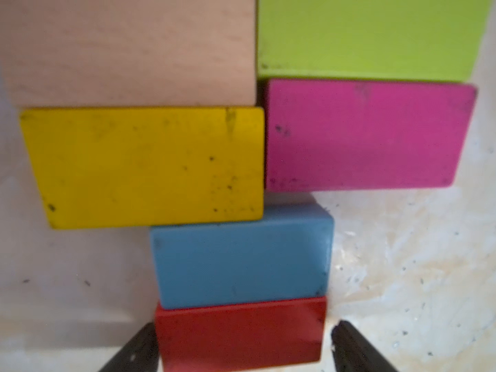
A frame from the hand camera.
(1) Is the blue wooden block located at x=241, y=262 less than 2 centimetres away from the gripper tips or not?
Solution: Nope.
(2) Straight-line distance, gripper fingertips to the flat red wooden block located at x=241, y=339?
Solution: The separation between the fingertips and the flat red wooden block located at x=241, y=339 measures 1.2 centimetres.
